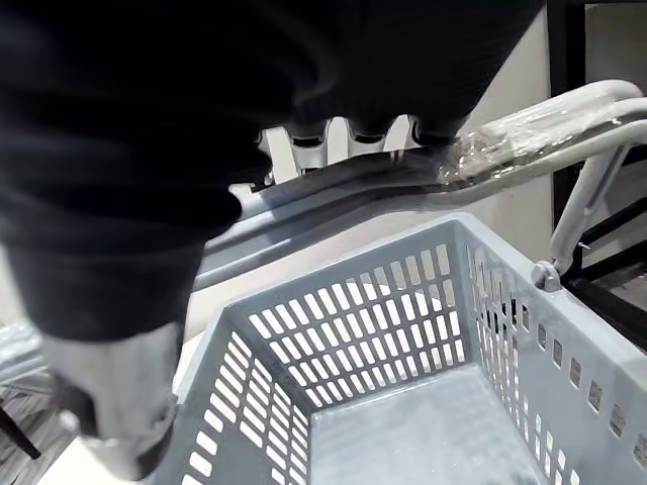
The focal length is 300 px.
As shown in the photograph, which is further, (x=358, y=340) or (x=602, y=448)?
(x=358, y=340)

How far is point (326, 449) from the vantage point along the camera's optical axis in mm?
356

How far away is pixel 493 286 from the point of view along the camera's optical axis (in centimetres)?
25.4

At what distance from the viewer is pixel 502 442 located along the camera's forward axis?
0.962ft

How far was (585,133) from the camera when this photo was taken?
8.3cm

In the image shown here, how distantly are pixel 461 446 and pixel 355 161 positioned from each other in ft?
1.11

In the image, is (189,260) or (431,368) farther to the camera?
(431,368)

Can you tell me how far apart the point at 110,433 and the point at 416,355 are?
0.34 metres

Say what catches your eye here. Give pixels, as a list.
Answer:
- handle [545,120]

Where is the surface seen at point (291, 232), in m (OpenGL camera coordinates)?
(-0.008, 0.007, -0.098)

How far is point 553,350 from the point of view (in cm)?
18.6

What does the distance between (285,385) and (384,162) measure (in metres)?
0.36

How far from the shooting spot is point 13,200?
48 mm

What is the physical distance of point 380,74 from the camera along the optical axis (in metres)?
0.06

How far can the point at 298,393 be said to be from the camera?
382 mm

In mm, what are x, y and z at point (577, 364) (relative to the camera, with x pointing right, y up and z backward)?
(138, -58, -160)

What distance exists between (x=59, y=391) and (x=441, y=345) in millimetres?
358

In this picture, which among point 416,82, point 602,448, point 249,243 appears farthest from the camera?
point 602,448
